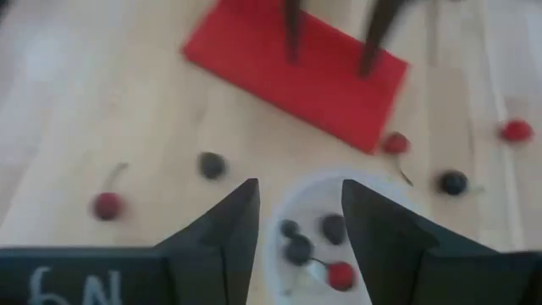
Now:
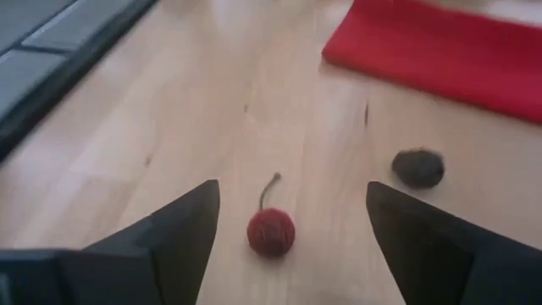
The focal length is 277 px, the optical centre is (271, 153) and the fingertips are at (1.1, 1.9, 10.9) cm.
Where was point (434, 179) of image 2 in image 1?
[216, 175]
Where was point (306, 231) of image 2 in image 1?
[135, 204]
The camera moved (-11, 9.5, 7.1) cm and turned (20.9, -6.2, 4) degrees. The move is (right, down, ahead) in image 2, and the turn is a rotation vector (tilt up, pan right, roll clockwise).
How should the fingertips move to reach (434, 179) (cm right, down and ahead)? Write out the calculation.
Match in image 1: (216, 175)
Lens distortion: small
Corrected for the turn = (216, 175) rotated by (-20.9, 6.2, -4) degrees = (248, 287)
Shift in x = 248 − 434 = -186 px
Pixels from centre = 248 − 271 = -23 px
Depth = (focal length × move right − pixels from centre × move ahead) ÷ shift = (277 × (-11) − (-23) × 7.1) ÷ (-186) = (-3047 − (-163.3)) ÷ (-186) = -2883.7 ÷ (-186) = 15.5 cm
Right of the camera = (x − centre x) × depth ÷ focal length = (434 − 271) × 15.5 ÷ 277 = 9.1 cm
Down from the camera = (y − centre y) × depth ÷ focal length = (179 − 153) × 15.5 ÷ 277 = 1.5 cm
Offset = (right, down, depth) − fingertips = (9.1, 1.5, 15.5) − (1.1, 1.9, 10.9) = (8.0, -0.4, 4.6) cm
Between the fingers? no
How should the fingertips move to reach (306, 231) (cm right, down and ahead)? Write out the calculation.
Match in image 1: (135, 204)
Lens distortion: small
Corrected for the turn = (135, 204) rotated by (-20.9, 6.2, -4) degrees = (161, 326)
Shift in x = 161 − 306 = -145 px
Pixels from centre = 161 − 271 = -110 px
Depth = (focal length × move right − pixels from centre × move ahead) ÷ shift = (277 × (-11) − (-110) × 7.1) ÷ (-145) = (-3047 − (-781)) ÷ (-145) = -2266 ÷ (-145) = 15.6 cm
Right of the camera = (x − centre x) × depth ÷ focal length = (306 − 271) × 15.6 ÷ 277 = 2.0 cm
Down from the camera = (y − centre y) × depth ÷ focal length = (231 − 153) × 15.6 ÷ 277 = 4.4 cm
Offset = (right, down, depth) − fingertips = (2.0, 4.4, 15.6) − (1.1, 1.9, 10.9) = (0.9, 2.5, 4.7) cm
Between the fingers? no
